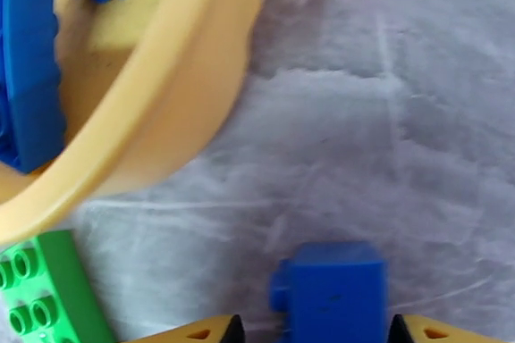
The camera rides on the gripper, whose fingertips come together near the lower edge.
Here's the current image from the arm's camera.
How far apart sideways are the gripper tips and the yellow tray at pixel <153, 62>, and in what direction?

2.1 centimeters left

Measure how far the long blue lego at pixel <330, 289> is from the gripper's fingertips.

2.5 centimeters

I'm aiming for the long green lego at pixel <56, 318>: left or right from here?

Left

What is the vertical displacement of the yellow tray at pixel <153, 62> from the gripper axis in the gripper's frame?

7.5 centimeters up

